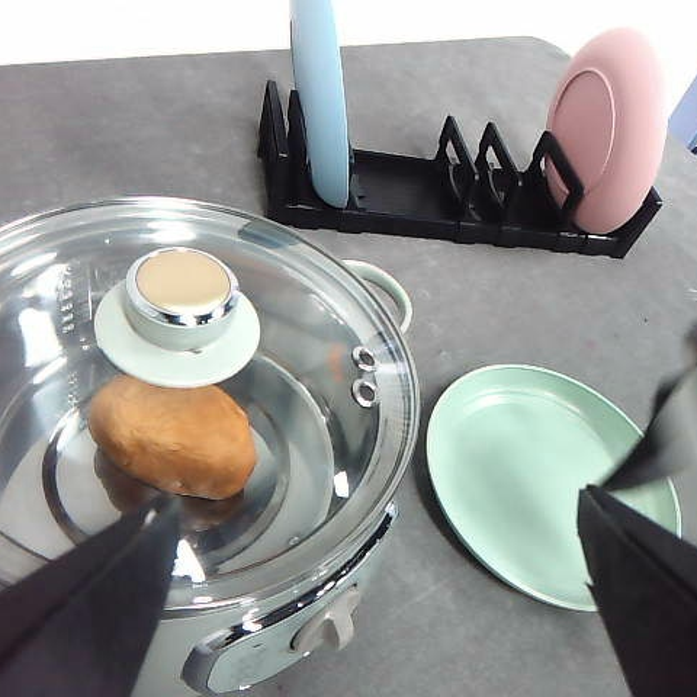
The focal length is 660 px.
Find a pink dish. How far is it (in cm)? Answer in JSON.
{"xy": [607, 115], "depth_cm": 63.6}
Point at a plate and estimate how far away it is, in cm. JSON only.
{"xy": [520, 434], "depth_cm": 54.3}
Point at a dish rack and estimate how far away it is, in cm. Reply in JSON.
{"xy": [452, 196], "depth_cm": 70.3}
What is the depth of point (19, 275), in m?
0.347
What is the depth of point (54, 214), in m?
0.359
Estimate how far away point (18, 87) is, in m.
0.657
